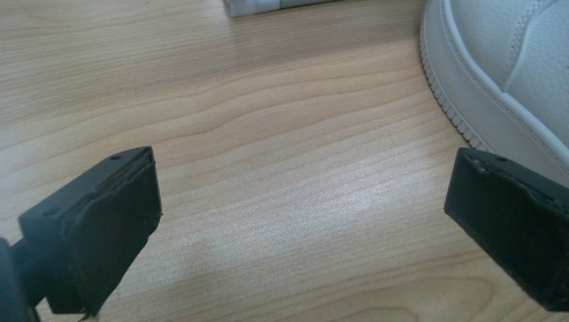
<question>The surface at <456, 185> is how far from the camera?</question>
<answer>approximately 86mm</answer>
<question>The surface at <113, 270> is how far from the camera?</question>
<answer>approximately 68mm</answer>
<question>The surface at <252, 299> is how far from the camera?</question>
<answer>approximately 113mm</answer>
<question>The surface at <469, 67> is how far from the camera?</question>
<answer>approximately 149mm</answer>
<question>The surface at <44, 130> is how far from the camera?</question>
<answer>approximately 147mm</answer>
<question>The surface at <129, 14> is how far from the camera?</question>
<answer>approximately 198mm</answer>
